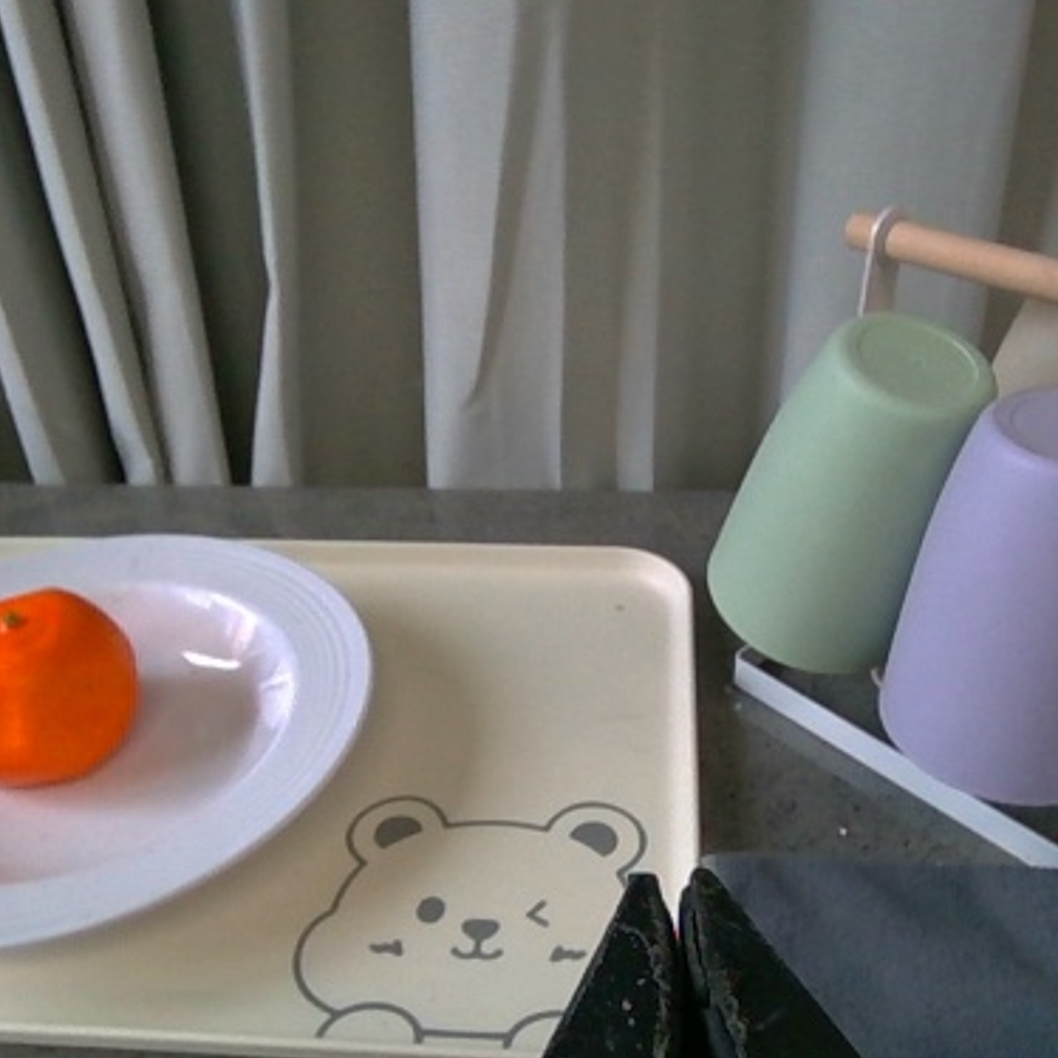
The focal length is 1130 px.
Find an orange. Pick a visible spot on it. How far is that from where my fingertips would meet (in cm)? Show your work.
Where the fingertips would meet: at (672, 906), depth ≈ 10.0 cm
Orange: at (26, 680), depth ≈ 38.2 cm
Ahead = object depth - fingertip depth = 38.2 - 10.0 = 28.2 cm
Right of the fingertips ≈ -19.7 cm
Down from the fingertips ≈ -1.3 cm
Straight-line distance = sqrt(ahead^2 + right^2 + down^2) = sqrt(28.2^2 + (-19.7)^2 + (-1.3)^2) = 34.4 cm
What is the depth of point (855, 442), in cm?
32.2
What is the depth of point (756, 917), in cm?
34.5
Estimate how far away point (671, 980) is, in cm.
8.3
